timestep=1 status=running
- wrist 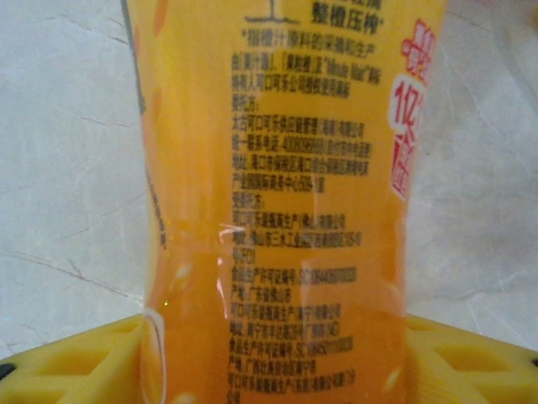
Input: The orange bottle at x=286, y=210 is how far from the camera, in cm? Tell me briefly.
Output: 5.2cm, roughly.
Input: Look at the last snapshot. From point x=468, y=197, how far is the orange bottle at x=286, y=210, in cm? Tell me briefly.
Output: approx 7.7cm
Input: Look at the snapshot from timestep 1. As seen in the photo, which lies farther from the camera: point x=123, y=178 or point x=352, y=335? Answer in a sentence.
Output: My answer is point x=123, y=178.
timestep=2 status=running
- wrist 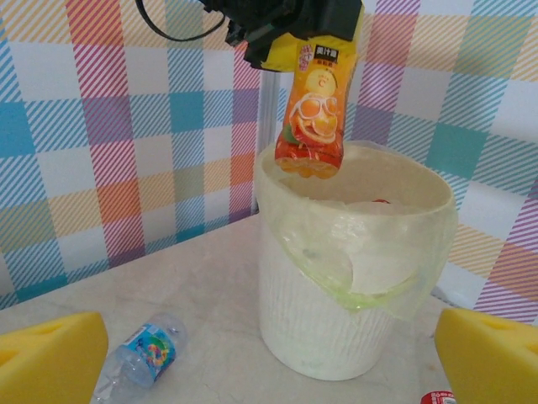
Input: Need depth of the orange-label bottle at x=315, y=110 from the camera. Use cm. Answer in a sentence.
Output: It's 29.5cm away.
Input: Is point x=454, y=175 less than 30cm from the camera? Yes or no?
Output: no
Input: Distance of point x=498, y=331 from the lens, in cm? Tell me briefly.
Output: Roughly 7.4cm from the viewpoint.
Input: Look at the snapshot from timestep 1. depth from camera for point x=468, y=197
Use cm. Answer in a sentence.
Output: The camera is 10.1cm from point x=468, y=197.
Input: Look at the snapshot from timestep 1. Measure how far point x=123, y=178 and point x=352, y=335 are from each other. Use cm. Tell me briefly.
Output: ~8.7cm
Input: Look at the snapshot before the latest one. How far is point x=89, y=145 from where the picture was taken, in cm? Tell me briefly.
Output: Somewhere near 10.8cm.
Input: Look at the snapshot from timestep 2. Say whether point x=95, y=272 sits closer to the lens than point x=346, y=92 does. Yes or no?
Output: no
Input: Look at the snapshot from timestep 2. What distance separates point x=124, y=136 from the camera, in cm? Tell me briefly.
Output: 66.5cm, roughly.
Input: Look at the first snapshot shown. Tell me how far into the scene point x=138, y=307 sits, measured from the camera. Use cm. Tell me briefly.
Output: Around 11.4cm.
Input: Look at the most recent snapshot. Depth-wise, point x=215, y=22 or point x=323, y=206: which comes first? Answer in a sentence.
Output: That would be point x=323, y=206.
